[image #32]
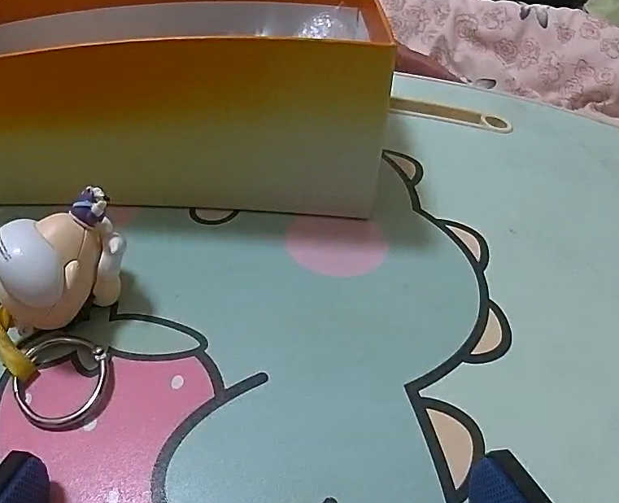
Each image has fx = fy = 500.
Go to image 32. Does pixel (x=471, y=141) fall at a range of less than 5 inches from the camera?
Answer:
no
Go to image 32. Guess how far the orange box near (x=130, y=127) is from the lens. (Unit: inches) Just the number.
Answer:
6.0
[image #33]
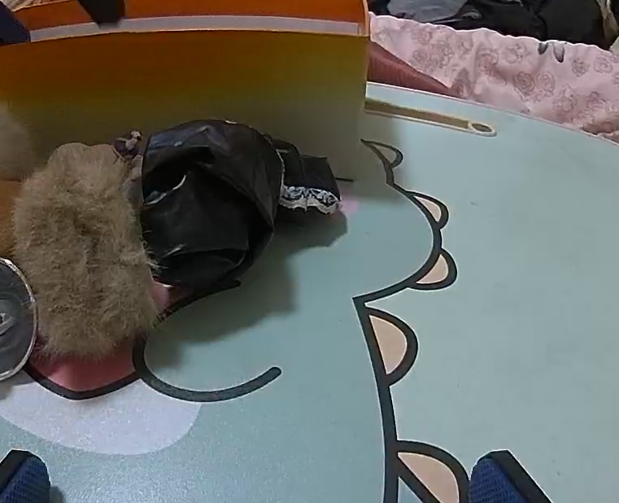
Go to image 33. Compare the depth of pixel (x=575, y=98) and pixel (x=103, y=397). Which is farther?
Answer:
pixel (x=575, y=98)
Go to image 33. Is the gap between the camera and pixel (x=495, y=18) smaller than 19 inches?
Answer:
no
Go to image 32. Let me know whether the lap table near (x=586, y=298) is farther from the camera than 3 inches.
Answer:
yes
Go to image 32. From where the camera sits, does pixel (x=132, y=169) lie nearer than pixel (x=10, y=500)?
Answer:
no
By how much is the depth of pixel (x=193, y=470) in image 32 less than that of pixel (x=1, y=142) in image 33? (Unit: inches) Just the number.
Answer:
2.3
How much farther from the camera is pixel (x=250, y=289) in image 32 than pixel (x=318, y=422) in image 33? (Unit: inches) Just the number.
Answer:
1.2
